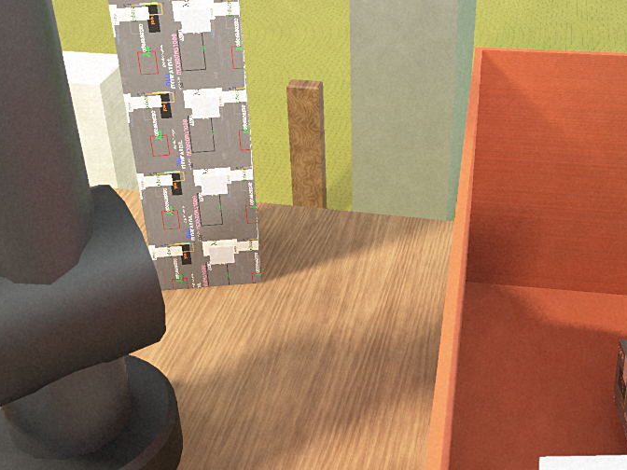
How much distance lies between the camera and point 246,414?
51.7 centimetres

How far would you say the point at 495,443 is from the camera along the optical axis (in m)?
0.487

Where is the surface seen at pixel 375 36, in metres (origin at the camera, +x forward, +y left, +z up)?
(1.918, -0.133, 0.425)

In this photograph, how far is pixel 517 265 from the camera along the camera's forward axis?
1.953 feet

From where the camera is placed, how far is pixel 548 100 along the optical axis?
1.732ft

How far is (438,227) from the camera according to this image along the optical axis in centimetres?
67.4

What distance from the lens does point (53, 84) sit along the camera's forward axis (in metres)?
0.362

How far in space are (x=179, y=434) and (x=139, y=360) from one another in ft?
0.166

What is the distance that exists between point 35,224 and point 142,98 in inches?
7.18

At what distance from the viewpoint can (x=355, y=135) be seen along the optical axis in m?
2.060

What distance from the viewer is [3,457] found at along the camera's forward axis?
1.473ft

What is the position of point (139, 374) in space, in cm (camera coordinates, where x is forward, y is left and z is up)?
(49.7, 9.6, -7.7)

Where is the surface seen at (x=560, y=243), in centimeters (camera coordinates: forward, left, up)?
(58.0, -16.0, -0.6)

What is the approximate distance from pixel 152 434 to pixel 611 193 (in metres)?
0.310

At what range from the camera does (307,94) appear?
2.115m
